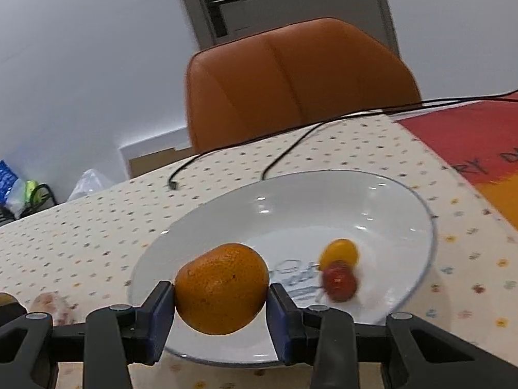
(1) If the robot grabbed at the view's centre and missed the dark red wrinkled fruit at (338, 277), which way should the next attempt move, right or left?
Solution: right
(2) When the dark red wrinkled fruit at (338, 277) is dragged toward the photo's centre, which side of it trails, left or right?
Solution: right
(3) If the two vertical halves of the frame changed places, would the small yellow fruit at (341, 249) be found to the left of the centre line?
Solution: yes
